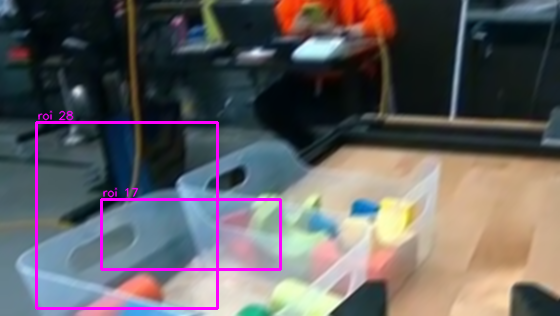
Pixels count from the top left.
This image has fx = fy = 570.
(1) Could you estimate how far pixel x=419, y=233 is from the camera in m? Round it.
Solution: 0.5 metres
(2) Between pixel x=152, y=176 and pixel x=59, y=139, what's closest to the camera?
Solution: pixel x=152, y=176
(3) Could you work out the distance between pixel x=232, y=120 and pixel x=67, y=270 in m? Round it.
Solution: 3.3 metres
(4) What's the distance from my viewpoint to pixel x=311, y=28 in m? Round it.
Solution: 2.5 metres
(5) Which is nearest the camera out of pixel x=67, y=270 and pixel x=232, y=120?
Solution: pixel x=67, y=270
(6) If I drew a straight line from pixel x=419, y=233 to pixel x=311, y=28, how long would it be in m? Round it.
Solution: 2.1 metres
